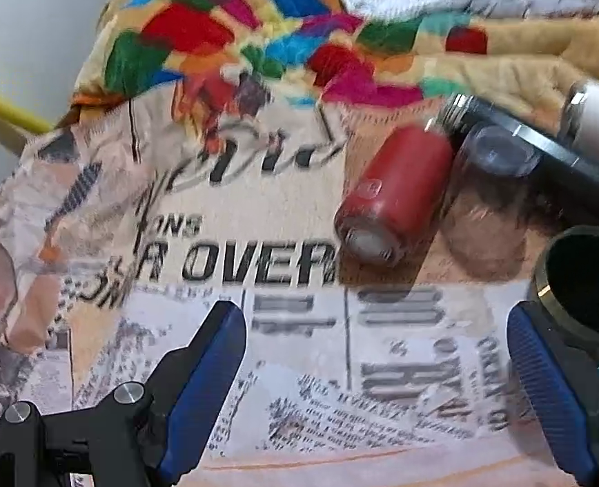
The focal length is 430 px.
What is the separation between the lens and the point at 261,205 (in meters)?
0.367

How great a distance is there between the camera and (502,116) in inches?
12.33

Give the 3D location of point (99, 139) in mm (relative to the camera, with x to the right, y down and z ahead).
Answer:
(-347, -163, 650)

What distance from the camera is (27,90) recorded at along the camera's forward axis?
48.82 inches

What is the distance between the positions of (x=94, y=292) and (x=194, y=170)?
16.5 cm

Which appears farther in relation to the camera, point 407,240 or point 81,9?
point 81,9

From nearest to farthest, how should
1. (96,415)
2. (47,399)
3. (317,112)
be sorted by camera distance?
(96,415) → (47,399) → (317,112)

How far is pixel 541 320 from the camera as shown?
9.3cm

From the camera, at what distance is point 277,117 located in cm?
54.8

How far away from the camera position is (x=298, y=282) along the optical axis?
309 millimetres

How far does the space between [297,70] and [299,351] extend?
0.609m

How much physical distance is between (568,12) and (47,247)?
0.978 m

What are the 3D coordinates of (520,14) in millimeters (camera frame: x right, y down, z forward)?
(431, -458, 675)

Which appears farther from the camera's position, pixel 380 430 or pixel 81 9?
pixel 81 9

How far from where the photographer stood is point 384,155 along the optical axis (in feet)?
0.994

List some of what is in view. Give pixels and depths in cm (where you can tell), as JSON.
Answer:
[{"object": "bright patchwork blanket", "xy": [252, 23], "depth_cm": 79.2}, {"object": "bed", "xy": [446, 85]}, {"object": "newspaper-print cloth", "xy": [308, 396], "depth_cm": 25.2}]

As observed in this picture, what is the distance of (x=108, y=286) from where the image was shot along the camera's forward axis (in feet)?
1.334

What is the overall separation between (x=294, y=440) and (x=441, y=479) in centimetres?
8.8
